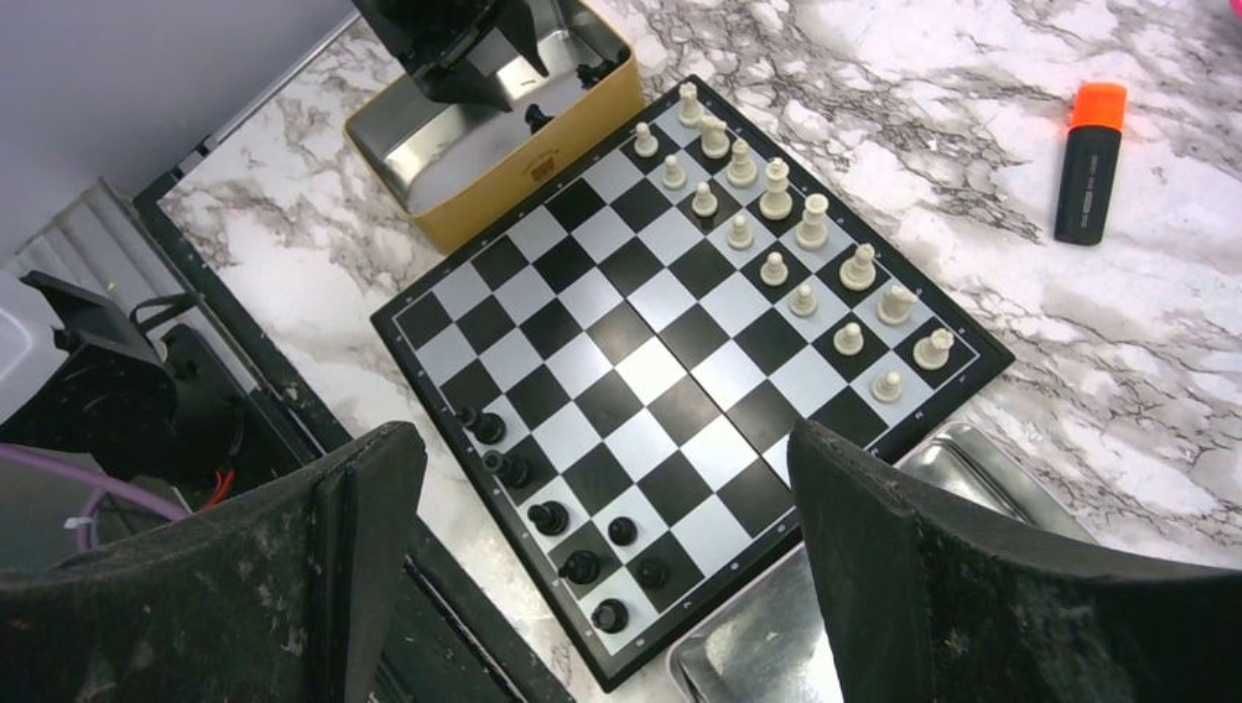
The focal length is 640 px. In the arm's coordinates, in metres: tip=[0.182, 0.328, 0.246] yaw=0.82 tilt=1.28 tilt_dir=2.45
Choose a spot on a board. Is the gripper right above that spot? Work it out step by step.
Board: pixel (596, 325)
Going straight down, the gripper lands at: (690, 541)
Offset right in the picture ≈ -0.051 m
Offset up in the picture ≈ 0.129 m
Picture right, in the arm's axes = (cos(yaw), sin(yaw)) = (cos(0.82), sin(0.82)) = (0.682, 0.731)
Picture up, in the arm's axes = (-sin(yaw), cos(yaw)) = (-0.731, 0.682)
Move = offset right × picture right + offset up × picture up = -0.051 × (0.682, 0.731) + 0.129 × (-0.731, 0.682) = (-0.129, 0.051) m
Goal = tip + move = (0.182, 0.328) + (-0.129, 0.051) = (0.053, 0.379) m
Distance to move = √((-0.129)² + 0.051²) = 0.139 m
Lined up (within 0.02 m)? 0.139 ≥ 0.02, so no
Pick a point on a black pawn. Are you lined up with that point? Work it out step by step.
Black pawn: pixel (485, 425)
Going straight down, the gripper lands at: (690, 541)
Offset right in the picture ≈ -0.117 m
Offset up in the picture ≈ 0.068 m
Picture right, in the arm's axes = (cos(yaw), sin(yaw)) = (cos(0.82), sin(0.82)) = (0.682, 0.731)
Picture up, in the arm's axes = (-sin(yaw), cos(yaw)) = (-0.731, 0.682)
Move = offset right × picture right + offset up × picture up = -0.117 × (0.682, 0.731) + 0.068 × (-0.731, 0.682) = (-0.130, -0.039) m
Goal = tip + move = (0.182, 0.328) + (-0.130, -0.039) = (0.052, 0.289) m
Distance to move = √((-0.130)² + (-0.039)²) = 0.136 m
Lined up (within 0.02 m)? 0.136 ≥ 0.02, so no
